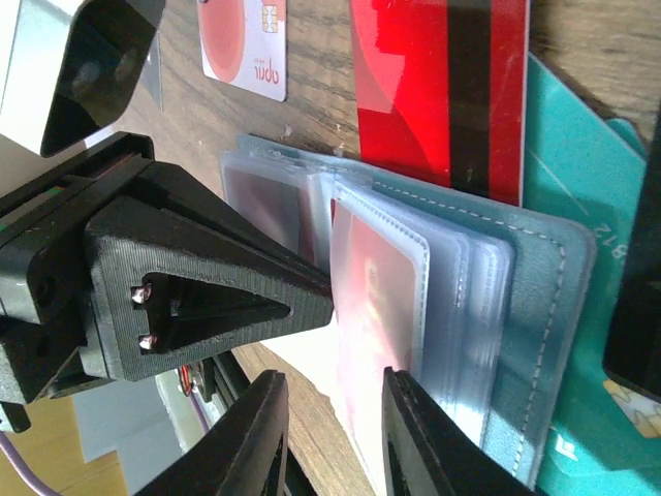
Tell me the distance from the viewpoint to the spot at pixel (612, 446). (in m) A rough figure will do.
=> It's about 0.08 m away.
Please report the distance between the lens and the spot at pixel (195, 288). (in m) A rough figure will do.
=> About 0.16 m from the camera.
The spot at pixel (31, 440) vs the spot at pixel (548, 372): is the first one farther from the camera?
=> yes
